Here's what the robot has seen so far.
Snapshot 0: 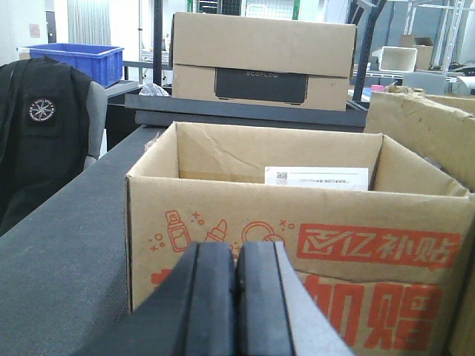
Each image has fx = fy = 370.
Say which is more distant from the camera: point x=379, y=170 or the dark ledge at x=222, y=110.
dark ledge at x=222, y=110
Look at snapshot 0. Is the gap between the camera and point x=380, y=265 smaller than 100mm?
no
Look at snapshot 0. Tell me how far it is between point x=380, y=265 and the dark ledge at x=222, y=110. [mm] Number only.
776
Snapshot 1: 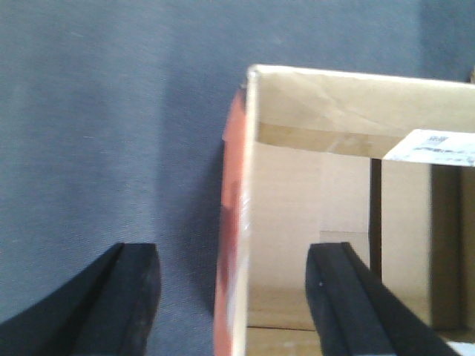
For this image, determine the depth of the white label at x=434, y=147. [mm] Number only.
244
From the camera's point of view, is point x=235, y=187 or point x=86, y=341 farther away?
point x=235, y=187
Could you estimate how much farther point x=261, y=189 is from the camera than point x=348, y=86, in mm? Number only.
118
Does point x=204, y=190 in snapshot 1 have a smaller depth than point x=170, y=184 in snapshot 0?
no
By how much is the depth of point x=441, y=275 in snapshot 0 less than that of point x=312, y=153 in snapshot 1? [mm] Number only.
82
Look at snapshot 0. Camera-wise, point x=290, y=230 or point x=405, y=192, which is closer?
point x=290, y=230
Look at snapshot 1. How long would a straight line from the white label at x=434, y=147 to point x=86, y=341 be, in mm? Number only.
242
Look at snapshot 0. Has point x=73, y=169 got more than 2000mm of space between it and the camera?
no
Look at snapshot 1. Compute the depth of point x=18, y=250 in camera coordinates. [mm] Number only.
287
